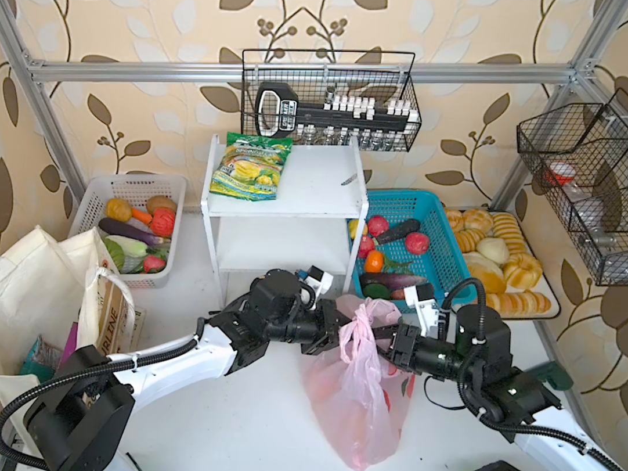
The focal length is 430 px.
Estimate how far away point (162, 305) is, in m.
1.049
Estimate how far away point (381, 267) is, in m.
1.043
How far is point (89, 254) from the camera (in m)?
0.784
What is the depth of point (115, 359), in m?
0.484
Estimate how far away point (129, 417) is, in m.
0.454
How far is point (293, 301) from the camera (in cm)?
64.0
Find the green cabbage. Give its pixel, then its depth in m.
(118, 257), 1.037 m
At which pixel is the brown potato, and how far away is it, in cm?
(122, 211), 114.0 cm
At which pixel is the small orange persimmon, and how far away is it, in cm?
(374, 258), 104.3 cm
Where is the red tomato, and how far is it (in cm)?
(162, 218), 109.3 cm
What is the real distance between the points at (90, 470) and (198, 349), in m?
0.178
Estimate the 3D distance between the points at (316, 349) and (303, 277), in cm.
12.8
